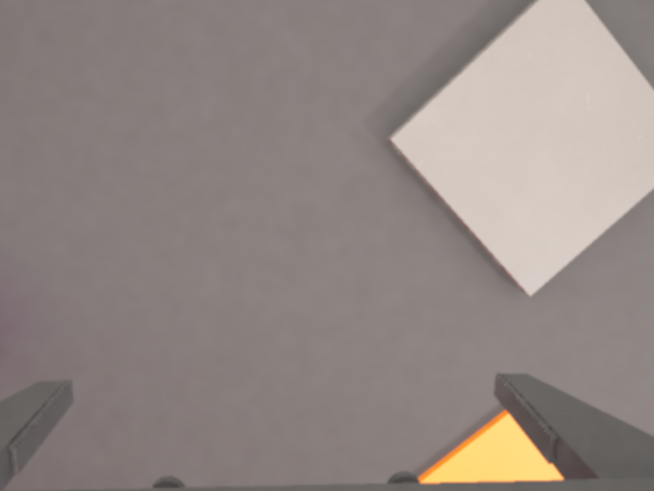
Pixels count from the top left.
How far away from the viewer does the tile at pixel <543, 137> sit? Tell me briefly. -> The tile at pixel <543, 137> sits 253 mm from the camera.
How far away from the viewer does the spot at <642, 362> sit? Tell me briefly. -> The spot at <642, 362> sits 290 mm from the camera.
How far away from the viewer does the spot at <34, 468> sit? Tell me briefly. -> The spot at <34, 468> sits 271 mm from the camera.
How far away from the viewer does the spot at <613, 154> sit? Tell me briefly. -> The spot at <613, 154> sits 258 mm from the camera.
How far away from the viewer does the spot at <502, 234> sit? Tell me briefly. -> The spot at <502, 234> sits 260 mm from the camera.
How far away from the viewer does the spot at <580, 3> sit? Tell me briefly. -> The spot at <580, 3> sits 244 mm from the camera.
